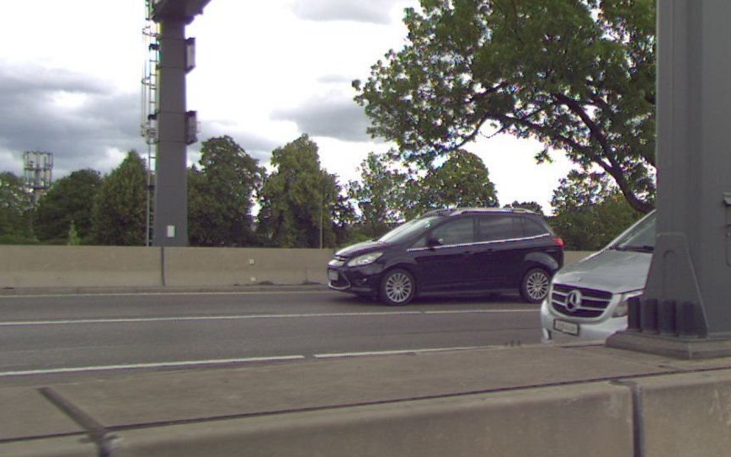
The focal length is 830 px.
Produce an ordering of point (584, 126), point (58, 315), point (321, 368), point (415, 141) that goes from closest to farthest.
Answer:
point (321, 368) → point (58, 315) → point (584, 126) → point (415, 141)

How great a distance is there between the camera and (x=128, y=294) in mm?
13946

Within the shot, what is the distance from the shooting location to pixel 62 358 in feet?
26.7

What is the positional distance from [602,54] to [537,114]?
577 centimetres

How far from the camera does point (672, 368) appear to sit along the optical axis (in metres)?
3.58

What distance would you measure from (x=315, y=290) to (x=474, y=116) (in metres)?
15.1

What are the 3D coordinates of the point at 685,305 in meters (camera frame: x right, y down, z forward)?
(1.58, 0.36, 4.01)

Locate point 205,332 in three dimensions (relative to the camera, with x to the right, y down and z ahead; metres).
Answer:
(-1.91, 1.20, 10.08)

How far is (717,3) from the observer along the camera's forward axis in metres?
4.30

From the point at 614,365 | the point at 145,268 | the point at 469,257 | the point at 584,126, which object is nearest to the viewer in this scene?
the point at 614,365

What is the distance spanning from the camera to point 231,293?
47.6 ft

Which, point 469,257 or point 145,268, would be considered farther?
point 145,268

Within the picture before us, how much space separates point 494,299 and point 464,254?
93cm

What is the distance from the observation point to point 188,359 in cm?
824

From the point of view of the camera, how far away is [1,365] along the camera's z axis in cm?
780

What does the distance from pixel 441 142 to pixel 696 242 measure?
25.2 meters

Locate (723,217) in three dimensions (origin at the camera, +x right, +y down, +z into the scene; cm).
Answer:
(188, -5, 422)

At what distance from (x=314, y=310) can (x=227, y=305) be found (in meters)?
1.41

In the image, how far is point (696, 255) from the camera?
13.7 feet

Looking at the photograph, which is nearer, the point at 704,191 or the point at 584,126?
the point at 704,191

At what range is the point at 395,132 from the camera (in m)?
29.2

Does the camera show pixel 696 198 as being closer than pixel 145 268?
Yes

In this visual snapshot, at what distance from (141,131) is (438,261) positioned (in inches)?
282
